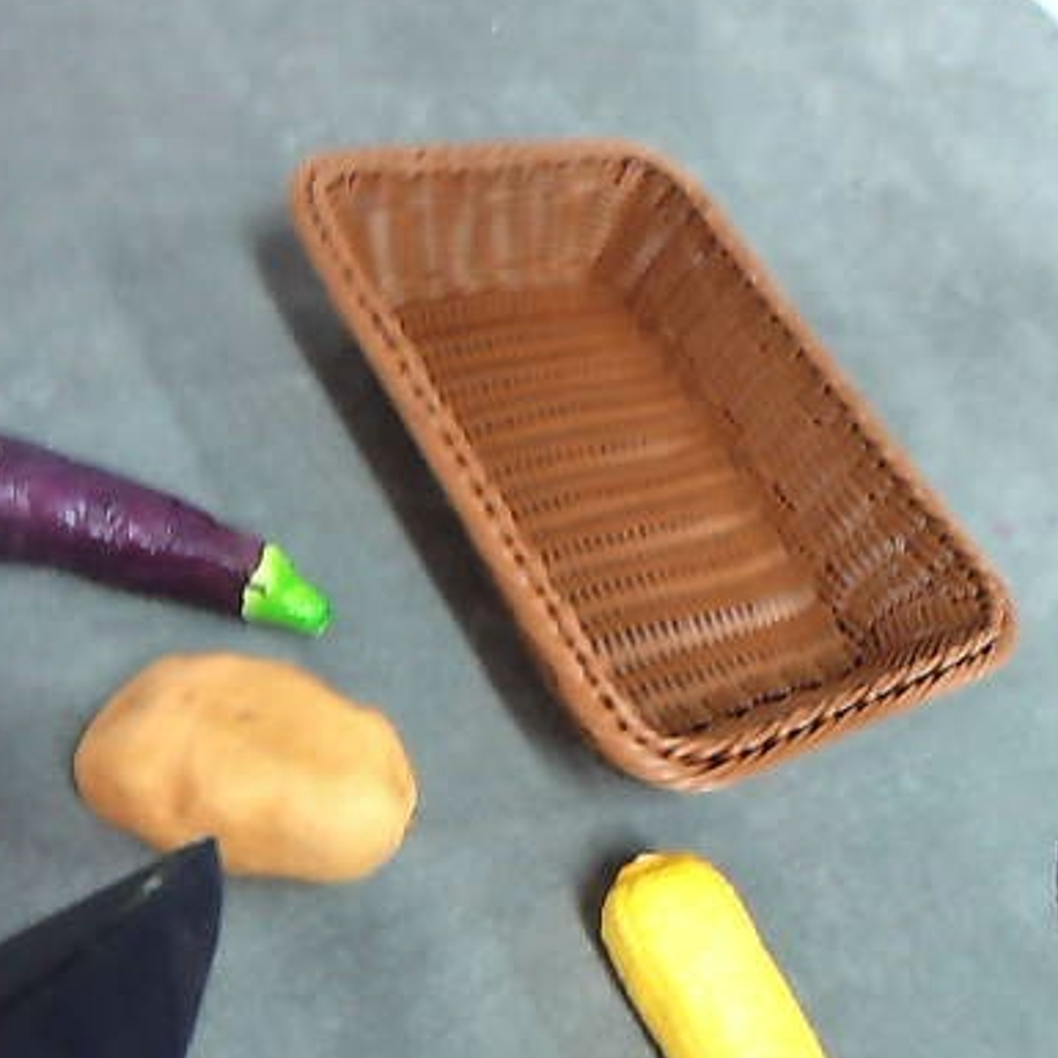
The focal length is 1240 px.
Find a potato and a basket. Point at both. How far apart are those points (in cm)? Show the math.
Potato: pixel (243, 751), depth ≈ 34.2 cm
Basket: pixel (729, 572), depth ≈ 52.7 cm
Gap across the image ≈ 15.6 cm
Depth gap = 52.7 - 34.2 = 18.5 cm
Distance = sqrt(gap across the image^2 + depth gap^2) = sqrt(15.6^2 + 18.5^2) = 24.2 cm
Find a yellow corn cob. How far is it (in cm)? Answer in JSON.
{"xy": [707, 985], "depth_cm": 37.3}
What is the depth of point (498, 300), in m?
0.576
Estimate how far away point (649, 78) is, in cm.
74.7
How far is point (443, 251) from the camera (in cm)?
54.9
